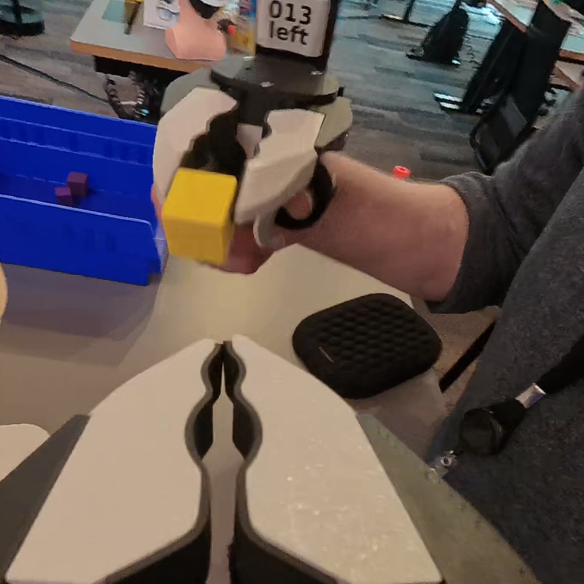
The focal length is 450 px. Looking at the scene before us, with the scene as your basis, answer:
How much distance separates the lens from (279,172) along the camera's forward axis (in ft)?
0.665

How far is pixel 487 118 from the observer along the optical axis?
9.703ft

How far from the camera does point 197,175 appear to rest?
0.611 feet

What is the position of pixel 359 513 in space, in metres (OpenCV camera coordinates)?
(0.011, 0.036, 0.070)

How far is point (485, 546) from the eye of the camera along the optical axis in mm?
67

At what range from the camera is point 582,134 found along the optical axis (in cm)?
37.9

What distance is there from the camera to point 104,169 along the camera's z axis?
2.125 feet

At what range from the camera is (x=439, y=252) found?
0.431m

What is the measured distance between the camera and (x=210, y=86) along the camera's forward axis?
10.14 inches

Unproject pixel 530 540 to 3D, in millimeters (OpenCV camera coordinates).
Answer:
(139, 149, 267)

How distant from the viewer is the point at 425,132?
12.878 ft

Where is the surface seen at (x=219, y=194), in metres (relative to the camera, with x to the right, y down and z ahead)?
(-0.030, -0.036, 0.182)
